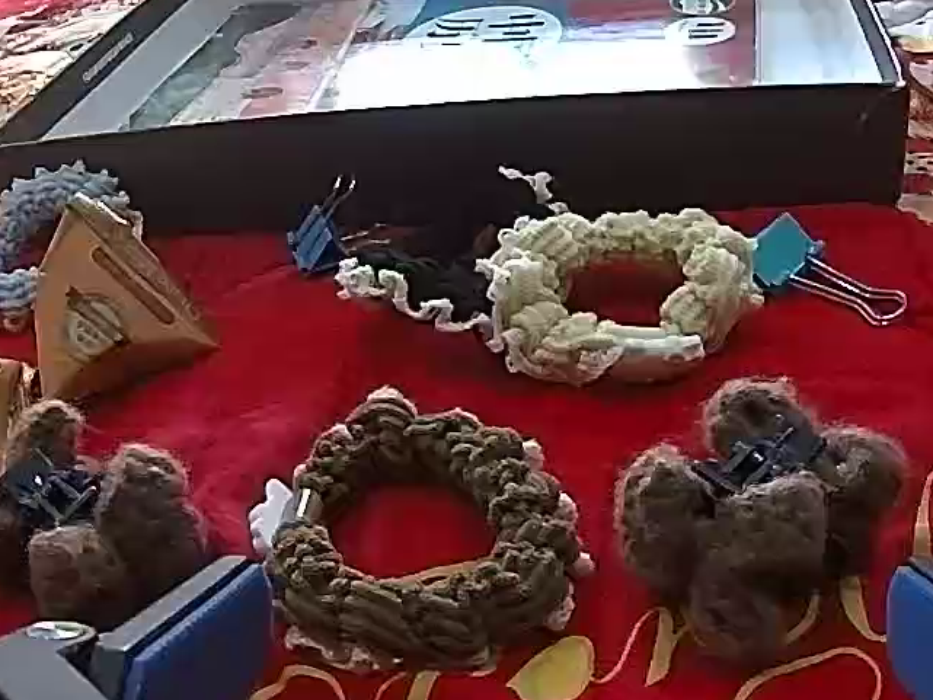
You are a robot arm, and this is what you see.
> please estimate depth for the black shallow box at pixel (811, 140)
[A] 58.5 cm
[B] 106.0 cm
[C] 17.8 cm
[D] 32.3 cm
D
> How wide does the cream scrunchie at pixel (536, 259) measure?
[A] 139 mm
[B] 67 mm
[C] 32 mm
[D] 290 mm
B
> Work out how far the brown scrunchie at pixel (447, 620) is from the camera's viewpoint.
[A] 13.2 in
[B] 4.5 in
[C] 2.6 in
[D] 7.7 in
D
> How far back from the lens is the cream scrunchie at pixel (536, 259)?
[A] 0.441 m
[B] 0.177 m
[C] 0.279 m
C
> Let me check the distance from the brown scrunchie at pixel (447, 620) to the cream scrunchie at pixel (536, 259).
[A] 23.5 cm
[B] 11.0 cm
B
